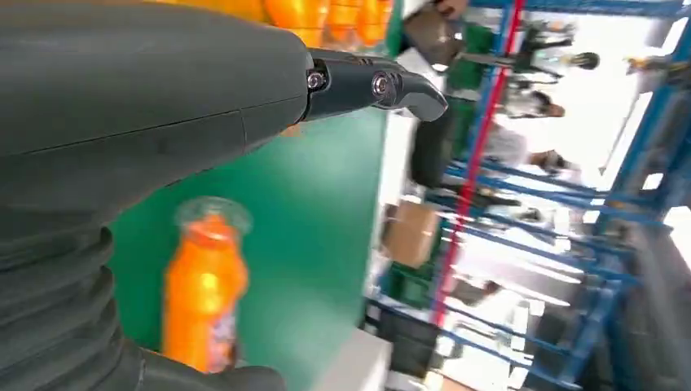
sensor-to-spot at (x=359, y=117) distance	78.9 centimeters
